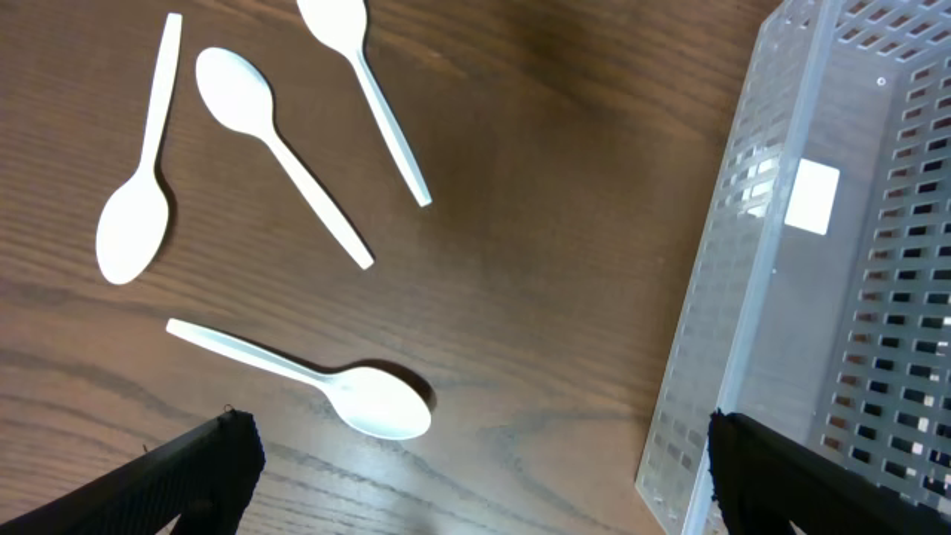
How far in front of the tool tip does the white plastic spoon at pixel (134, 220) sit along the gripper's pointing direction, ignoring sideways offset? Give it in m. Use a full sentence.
Depth-wise, along the approach, the white plastic spoon at pixel (134, 220) lies in front of the fingers by 0.194 m.
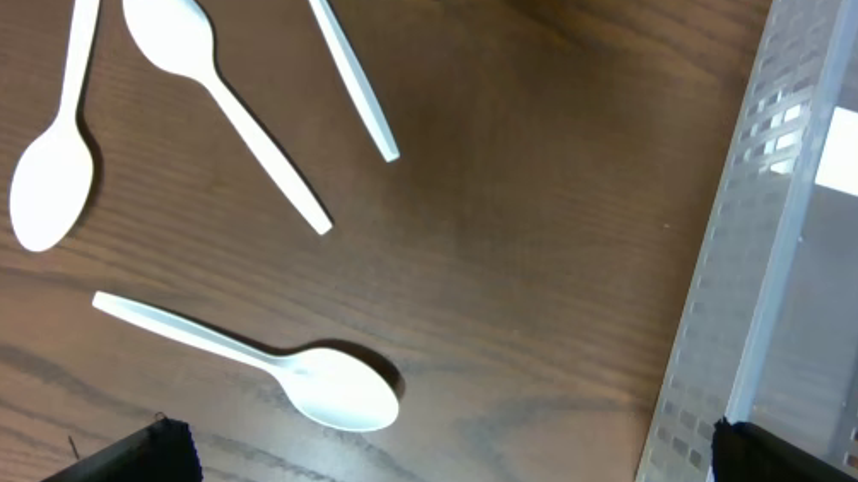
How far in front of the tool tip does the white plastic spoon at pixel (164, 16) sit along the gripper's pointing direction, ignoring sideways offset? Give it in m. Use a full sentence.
Depth-wise, along the approach, the white plastic spoon at pixel (164, 16) lies in front of the fingers by 0.242 m.
